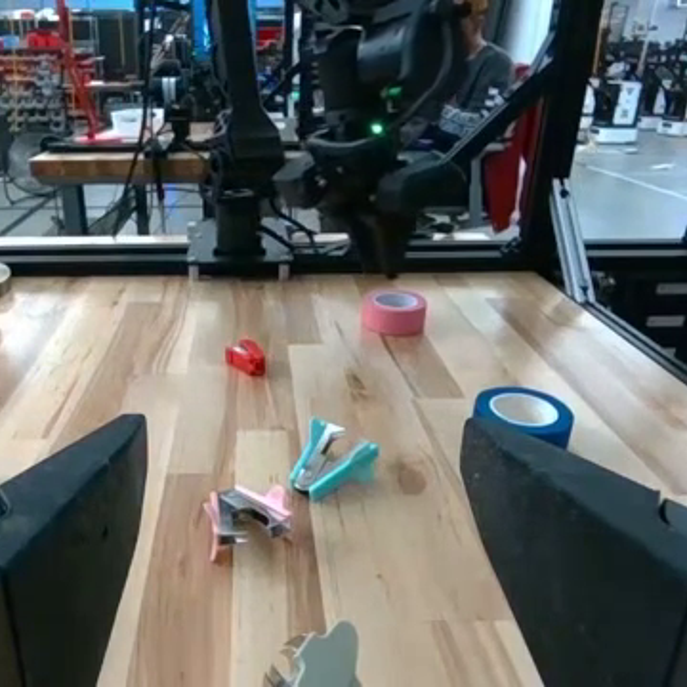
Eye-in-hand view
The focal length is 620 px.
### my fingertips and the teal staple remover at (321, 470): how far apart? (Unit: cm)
28.9

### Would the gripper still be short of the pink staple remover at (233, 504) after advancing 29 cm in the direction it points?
no

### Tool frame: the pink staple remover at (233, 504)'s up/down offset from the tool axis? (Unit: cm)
down by 14.4

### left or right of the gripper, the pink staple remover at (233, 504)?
left

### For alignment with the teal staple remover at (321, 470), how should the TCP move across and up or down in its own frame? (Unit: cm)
right by 3.3, down by 14.9

